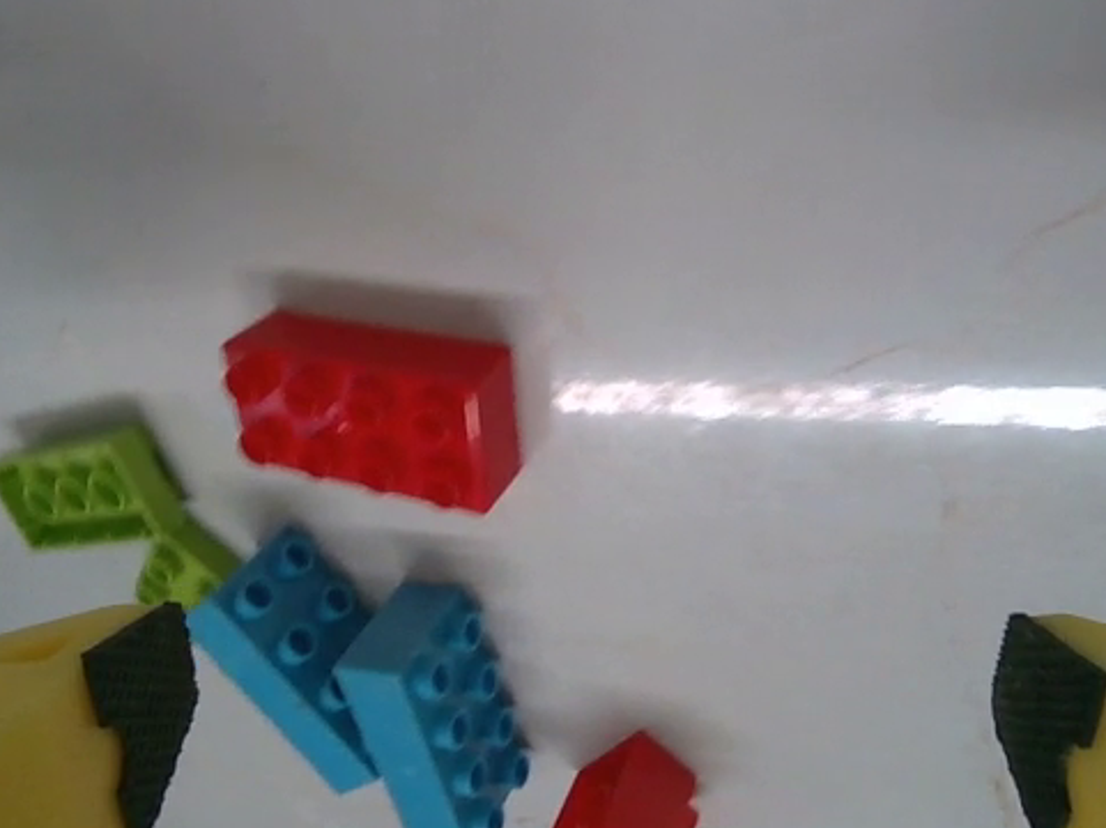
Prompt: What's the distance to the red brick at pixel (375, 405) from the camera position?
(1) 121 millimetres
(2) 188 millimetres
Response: (2)

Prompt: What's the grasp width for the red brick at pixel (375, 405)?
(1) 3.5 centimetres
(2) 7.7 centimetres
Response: (1)

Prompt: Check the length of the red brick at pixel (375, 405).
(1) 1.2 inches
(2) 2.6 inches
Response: (2)

